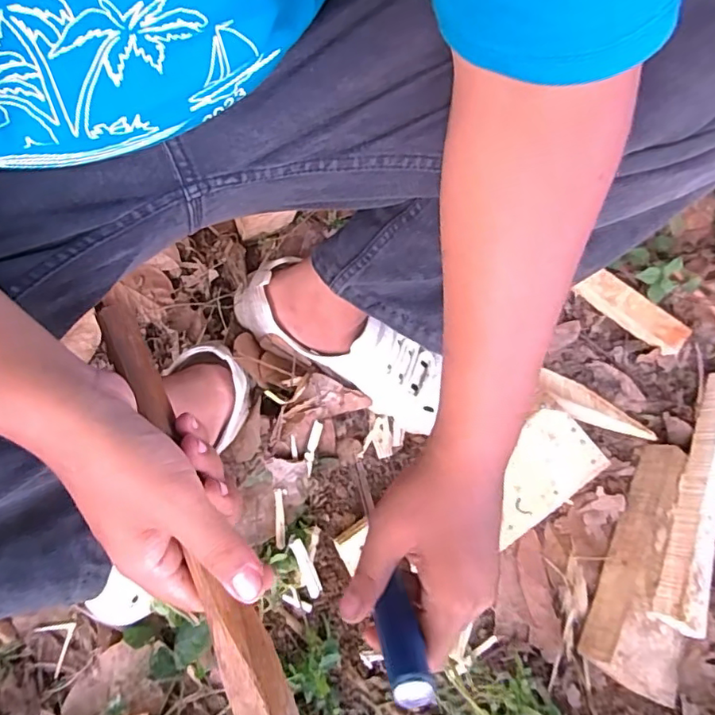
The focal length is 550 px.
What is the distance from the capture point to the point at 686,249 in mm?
738

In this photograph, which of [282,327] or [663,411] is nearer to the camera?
[282,327]

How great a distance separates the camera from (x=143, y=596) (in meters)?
0.498

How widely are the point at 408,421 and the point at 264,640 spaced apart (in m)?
0.346

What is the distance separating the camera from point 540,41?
23.8 cm

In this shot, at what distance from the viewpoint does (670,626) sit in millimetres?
592

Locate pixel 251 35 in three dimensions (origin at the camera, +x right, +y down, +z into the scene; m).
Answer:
(-0.054, -0.163, 0.259)

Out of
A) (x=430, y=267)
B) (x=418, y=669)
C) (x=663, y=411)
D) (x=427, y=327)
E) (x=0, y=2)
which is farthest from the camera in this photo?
(x=663, y=411)

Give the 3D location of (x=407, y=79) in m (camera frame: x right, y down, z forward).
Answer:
(0.028, -0.170, 0.327)

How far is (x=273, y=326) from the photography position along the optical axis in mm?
563

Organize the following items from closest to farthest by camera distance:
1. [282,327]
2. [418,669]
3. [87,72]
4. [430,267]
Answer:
[87,72], [418,669], [430,267], [282,327]

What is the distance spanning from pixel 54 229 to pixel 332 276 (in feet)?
0.813

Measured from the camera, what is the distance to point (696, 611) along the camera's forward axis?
0.588 metres

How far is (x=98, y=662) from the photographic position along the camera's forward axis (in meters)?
0.518

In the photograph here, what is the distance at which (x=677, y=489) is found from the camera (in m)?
0.637

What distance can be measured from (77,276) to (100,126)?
10.1 cm

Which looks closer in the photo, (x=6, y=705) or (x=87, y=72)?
(x=87, y=72)

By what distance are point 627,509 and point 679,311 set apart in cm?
24.8

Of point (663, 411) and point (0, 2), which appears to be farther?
point (663, 411)

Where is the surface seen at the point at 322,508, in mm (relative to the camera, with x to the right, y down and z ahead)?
(-43, 156, 600)

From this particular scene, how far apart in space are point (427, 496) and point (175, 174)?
0.257 m

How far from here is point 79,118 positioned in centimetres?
25.4

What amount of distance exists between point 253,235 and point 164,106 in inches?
14.29
